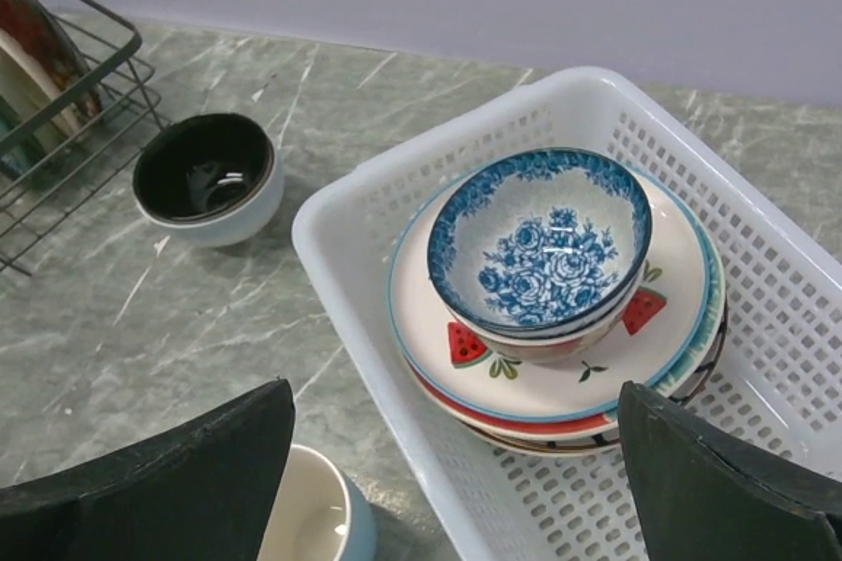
Query: Sideways distance, fingertips to the blue floral bowl seen at (538, 246)? Report lengths in m. Use a full sentence.
Result: Compared with the fingertips, the blue floral bowl seen at (538, 246) sits off to the side by 0.044 metres right.
Query: I'm aiming for the white perforated plastic bin seen at (819, 382): left or right from here? Use a full sentence.
Result: With the gripper as reference, the white perforated plastic bin seen at (819, 382) sits to the right.
Query: Could you work out how far sideways the hand has to go to line up with the mug seen at (321, 535)? Report lengths in m. Use a full sentence.
Result: The side-to-side move that centers the gripper on the mug seen at (321, 535) is 0.095 metres left.
Query: How much farther forward along the gripper's pointing direction is the white perforated plastic bin seen at (819, 382) than the fingertips? Report lengths in m. Use a full sentence.
Result: Moving straight along its axis, the tool tip reaches the level of the white perforated plastic bin seen at (819, 382) after 0.120 metres.
